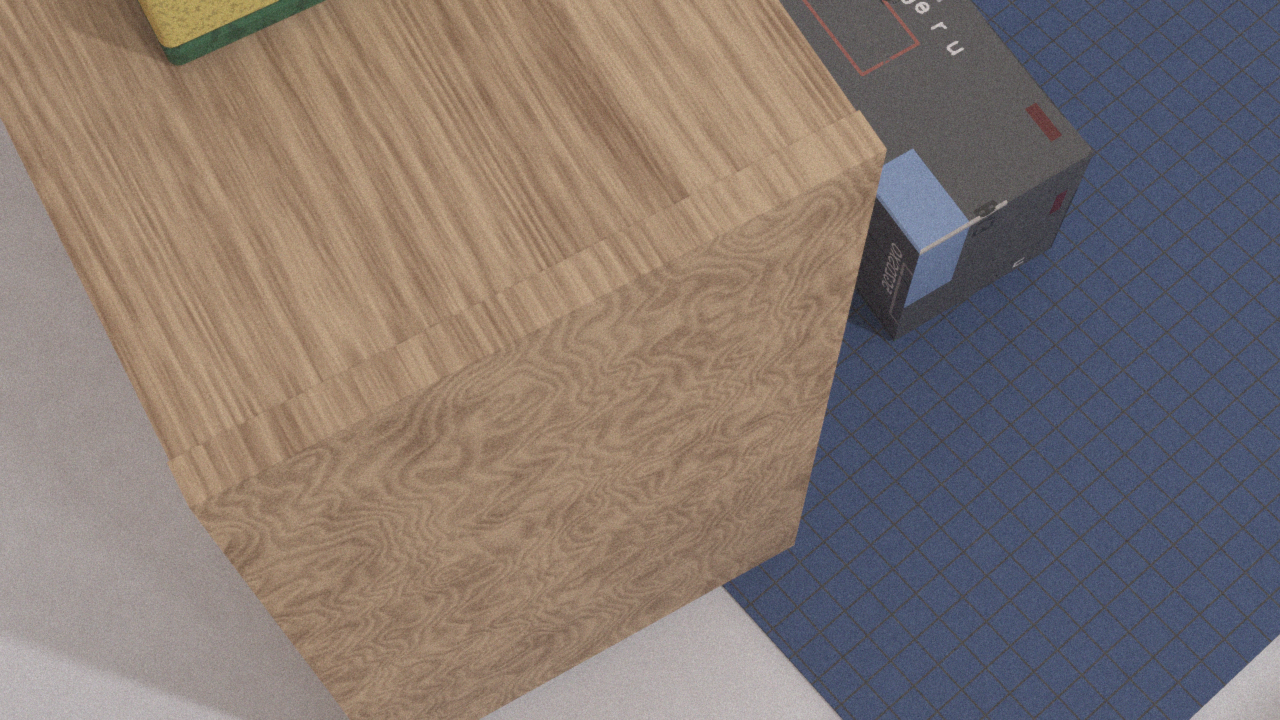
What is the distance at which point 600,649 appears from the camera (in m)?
0.62

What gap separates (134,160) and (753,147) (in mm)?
127

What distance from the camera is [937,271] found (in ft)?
2.05

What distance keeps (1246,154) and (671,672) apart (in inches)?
11.48

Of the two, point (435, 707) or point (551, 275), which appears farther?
point (435, 707)

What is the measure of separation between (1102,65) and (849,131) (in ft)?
1.18

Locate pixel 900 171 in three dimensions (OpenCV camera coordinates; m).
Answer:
(0.086, -0.062, 0.608)

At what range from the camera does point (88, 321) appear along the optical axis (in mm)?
673

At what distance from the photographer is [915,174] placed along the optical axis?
607 mm

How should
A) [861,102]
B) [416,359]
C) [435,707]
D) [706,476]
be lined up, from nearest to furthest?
[416,359]
[706,476]
[435,707]
[861,102]

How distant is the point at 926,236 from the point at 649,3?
0.748 ft

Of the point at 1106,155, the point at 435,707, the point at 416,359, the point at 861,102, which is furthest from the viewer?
the point at 1106,155

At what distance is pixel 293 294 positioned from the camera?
0.37 meters

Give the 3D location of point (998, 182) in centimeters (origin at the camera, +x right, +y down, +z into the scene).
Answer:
(11.7, -5.8, 60.6)

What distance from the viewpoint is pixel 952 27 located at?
2.063 ft

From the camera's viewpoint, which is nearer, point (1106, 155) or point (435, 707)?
point (435, 707)

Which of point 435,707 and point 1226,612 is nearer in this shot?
point 435,707

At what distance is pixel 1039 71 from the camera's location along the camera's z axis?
707 mm

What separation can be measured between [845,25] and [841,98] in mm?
255

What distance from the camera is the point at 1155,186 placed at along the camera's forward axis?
0.69 m

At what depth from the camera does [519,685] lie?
603 mm

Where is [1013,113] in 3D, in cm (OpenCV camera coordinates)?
(12.4, -8.2, 61.6)

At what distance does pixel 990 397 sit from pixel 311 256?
0.34 meters
